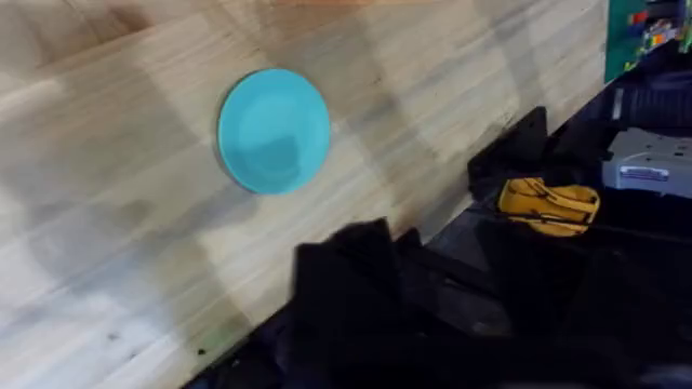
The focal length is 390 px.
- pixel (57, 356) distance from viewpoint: 0.305m
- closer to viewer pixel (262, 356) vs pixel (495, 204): Pixel (262, 356)
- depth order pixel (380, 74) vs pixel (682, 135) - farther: Pixel (682, 135)
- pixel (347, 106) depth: 0.418m
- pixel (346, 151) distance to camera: 0.431m
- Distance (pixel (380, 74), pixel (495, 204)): 0.300m
